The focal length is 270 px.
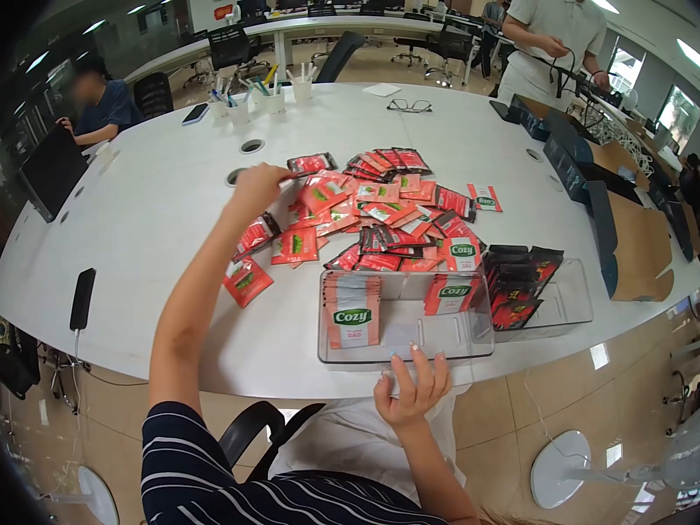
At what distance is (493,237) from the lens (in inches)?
17.19

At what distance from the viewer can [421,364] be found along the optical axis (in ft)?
0.87

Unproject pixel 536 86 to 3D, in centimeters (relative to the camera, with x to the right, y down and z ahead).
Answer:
(78.3, -76.3, 74.9)

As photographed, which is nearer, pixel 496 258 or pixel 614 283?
pixel 496 258

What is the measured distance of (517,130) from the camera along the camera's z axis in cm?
68.6

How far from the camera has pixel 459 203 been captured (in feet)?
1.56

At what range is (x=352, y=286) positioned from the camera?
0.31 meters

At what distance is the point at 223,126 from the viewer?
0.67 m

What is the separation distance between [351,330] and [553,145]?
790 mm

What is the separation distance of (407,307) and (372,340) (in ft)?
0.24

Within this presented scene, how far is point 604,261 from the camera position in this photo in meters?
0.39

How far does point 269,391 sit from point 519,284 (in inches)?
14.14

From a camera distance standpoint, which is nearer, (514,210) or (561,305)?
(561,305)

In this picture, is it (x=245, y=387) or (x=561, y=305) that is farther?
(x=561, y=305)

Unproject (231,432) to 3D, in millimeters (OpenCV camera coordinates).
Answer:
(-220, 306, 380)

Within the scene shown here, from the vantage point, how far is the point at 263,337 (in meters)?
0.35

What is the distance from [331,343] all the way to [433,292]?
5.74 inches

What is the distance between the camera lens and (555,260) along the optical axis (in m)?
0.31

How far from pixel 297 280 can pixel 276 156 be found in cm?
33.1

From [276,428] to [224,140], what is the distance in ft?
2.46

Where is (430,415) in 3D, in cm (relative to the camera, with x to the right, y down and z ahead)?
(15.1, 29.7, 44.0)
